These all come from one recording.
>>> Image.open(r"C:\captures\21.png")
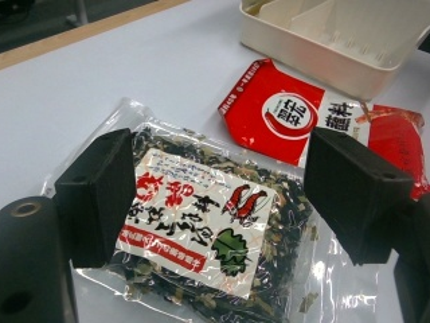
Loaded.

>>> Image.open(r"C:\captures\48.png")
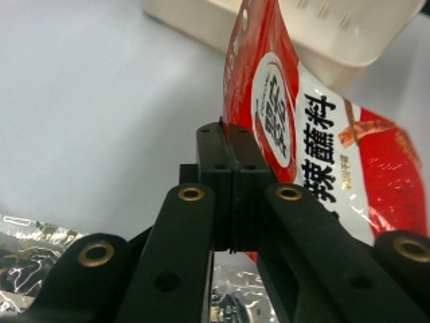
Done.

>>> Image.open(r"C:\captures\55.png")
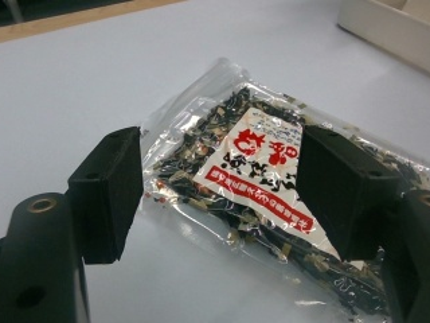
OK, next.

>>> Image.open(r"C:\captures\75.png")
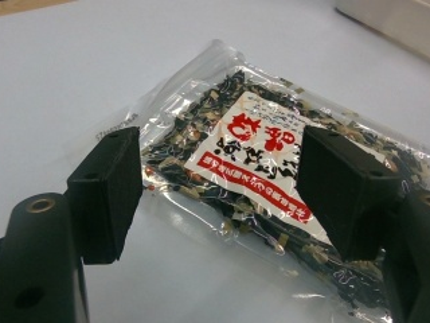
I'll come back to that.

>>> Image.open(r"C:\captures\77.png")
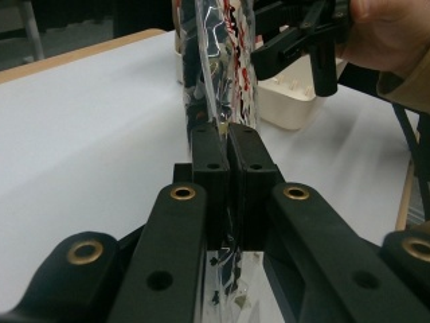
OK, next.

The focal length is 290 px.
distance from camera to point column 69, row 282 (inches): 2
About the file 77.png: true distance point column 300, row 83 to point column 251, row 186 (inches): 18
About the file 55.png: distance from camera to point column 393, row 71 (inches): 14
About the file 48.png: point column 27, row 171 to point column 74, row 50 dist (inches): 5
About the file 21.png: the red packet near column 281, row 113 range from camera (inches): 13
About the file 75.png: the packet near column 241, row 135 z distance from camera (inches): 8
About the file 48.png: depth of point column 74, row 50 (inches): 10
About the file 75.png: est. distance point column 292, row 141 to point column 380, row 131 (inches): 4
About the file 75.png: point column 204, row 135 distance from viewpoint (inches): 8
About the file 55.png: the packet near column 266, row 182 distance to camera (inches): 8
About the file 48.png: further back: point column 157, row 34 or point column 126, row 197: point column 157, row 34
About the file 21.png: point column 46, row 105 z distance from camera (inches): 12
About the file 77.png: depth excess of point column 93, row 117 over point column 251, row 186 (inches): 11
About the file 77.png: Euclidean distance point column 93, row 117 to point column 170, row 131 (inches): 4
